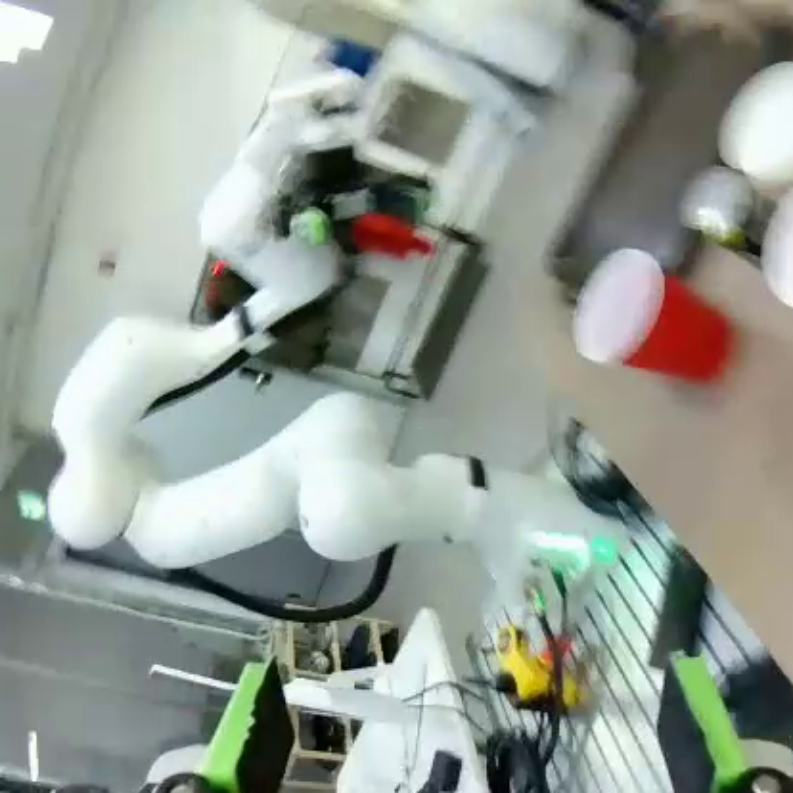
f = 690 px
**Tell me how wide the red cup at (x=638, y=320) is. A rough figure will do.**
7cm.

